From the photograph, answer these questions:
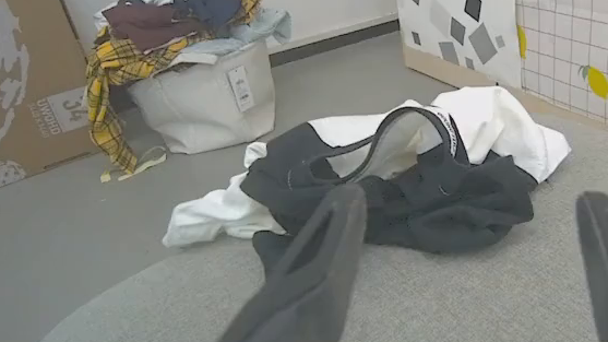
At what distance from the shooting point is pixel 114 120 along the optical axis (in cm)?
149.5

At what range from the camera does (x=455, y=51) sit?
4.739ft

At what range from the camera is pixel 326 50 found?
2067mm

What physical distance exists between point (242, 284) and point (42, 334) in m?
0.80

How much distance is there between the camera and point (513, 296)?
12.08 inches

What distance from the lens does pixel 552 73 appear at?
112.5 cm

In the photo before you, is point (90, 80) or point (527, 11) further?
point (90, 80)

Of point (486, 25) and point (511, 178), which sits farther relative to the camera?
point (486, 25)

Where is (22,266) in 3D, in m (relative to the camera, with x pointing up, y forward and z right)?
(-0.194, 1.289, -0.562)

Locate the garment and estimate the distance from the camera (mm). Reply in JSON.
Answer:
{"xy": [407, 173], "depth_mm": 378}

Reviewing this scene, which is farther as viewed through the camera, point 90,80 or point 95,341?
point 90,80

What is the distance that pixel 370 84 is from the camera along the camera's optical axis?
170.7 cm

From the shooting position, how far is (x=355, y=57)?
1960 mm

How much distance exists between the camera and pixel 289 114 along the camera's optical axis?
1656 mm

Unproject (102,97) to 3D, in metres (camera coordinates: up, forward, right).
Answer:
(0.174, 1.428, -0.460)

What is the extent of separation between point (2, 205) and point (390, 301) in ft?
4.79

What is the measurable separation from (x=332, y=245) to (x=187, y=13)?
1356mm

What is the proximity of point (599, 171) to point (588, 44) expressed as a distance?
73.3 centimetres
